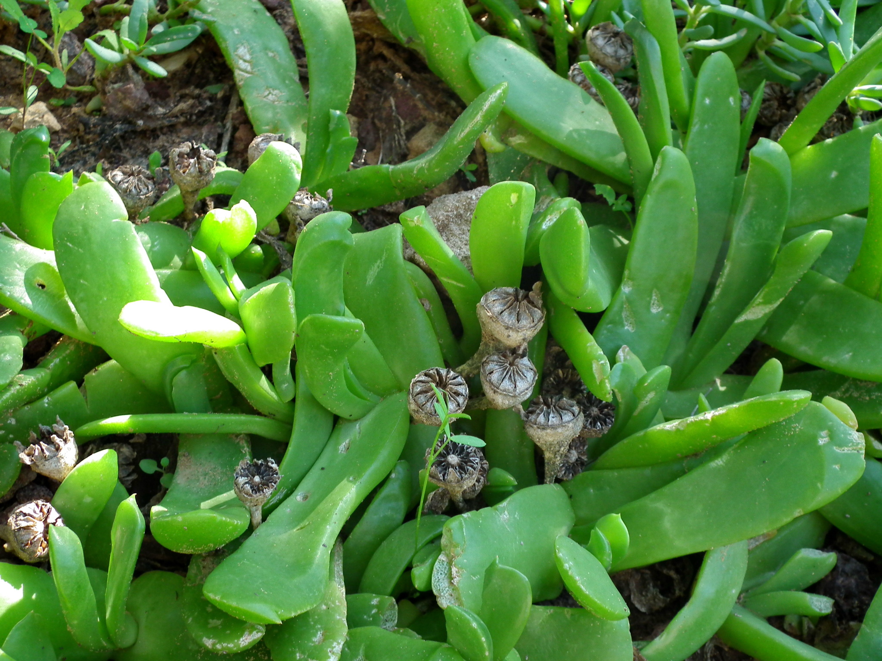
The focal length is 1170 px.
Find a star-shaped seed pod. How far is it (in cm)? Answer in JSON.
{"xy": [553, 429], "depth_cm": 25.8}
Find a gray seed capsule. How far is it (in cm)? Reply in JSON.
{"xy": [50, 451], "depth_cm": 25.4}
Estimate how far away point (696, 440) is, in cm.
25.4
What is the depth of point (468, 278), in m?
0.272
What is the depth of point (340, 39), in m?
0.310
